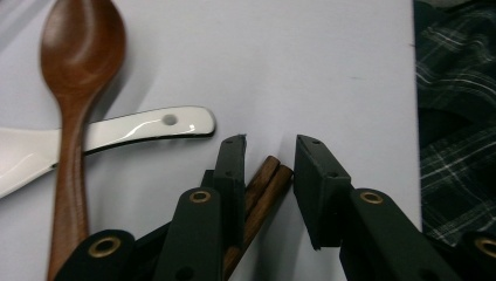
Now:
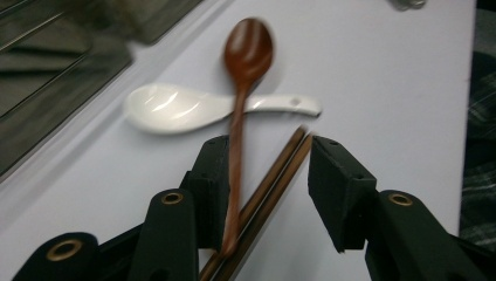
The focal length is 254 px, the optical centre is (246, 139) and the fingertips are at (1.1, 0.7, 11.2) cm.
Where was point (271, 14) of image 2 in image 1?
out of view
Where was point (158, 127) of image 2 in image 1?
out of view
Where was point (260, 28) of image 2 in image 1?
[95, 4]
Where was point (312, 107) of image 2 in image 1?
[200, 122]
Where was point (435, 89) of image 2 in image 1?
[374, 64]
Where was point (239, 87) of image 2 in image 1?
[66, 112]
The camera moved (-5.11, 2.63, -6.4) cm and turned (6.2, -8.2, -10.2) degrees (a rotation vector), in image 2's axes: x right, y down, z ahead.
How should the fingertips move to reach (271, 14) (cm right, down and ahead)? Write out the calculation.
Match in image 1: out of view, so can't triangulate
Estimated depth: about 26.1 cm
Right of the camera = (x - centre x) * depth / focal length = (271 - 246) * 26.1 / 254 = 2.6 cm
Down from the camera = (y - centre y) * depth / focal length = (14 - 139) * 26.1 / 254 = -12.8 cm
From the fingertips = (right, down, depth) - fingertips = (2.6, -12.8, 26.1) - (1.1, 0.7, 11.2) = (1.5, -13.5, 14.9) cm
Between the fingers? no
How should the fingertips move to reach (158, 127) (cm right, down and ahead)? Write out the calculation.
Match in image 1: out of view, so can't triangulate
Estimated depth: about 16.7 cm
Right of the camera = (x - centre x) * depth / focal length = (158 - 246) * 16.7 / 254 = -5.8 cm
Down from the camera = (y - centre y) * depth / focal length = (127 - 139) * 16.7 / 254 = -0.8 cm
From the fingertips = (right, down, depth) - fingertips = (-5.8, -0.8, 16.7) - (1.1, 0.7, 11.2) = (-6.9, -1.5, 5.5) cm
Between the fingers? no
